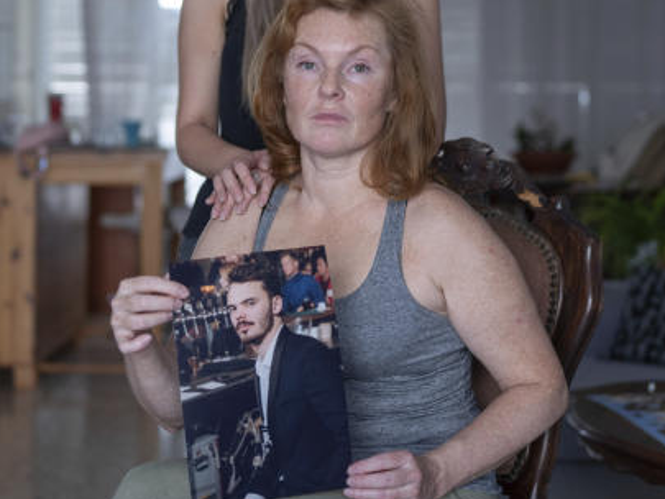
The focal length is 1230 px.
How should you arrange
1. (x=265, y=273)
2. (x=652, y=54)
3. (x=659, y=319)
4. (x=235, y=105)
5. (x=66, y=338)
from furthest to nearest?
(x=652, y=54), (x=66, y=338), (x=659, y=319), (x=235, y=105), (x=265, y=273)

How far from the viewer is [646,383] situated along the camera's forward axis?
2.73 meters

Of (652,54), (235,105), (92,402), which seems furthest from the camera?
(652,54)

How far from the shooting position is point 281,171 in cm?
162

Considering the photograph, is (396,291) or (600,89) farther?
(600,89)

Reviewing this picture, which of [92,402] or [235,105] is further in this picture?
[92,402]

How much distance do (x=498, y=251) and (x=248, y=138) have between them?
0.53 m

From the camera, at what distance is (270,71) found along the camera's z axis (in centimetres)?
157

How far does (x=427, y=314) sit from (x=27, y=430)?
3007 millimetres

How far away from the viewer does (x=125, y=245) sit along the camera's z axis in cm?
640

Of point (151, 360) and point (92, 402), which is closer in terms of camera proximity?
point (151, 360)

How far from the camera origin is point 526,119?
812cm

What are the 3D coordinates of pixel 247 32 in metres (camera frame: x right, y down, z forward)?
(-0.13, -0.33, 1.82)

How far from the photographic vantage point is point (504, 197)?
1.76 metres

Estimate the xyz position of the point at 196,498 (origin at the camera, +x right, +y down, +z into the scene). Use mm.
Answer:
(-145, 264, 1327)

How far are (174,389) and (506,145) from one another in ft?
22.7

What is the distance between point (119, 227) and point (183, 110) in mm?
4554

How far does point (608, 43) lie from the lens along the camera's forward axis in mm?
8140

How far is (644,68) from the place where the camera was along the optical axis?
8.12 metres

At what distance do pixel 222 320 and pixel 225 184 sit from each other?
32cm

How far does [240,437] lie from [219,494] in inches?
2.6

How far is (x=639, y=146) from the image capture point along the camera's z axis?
22.9 ft

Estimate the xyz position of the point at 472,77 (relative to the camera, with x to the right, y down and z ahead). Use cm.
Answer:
(95, -117, 829)
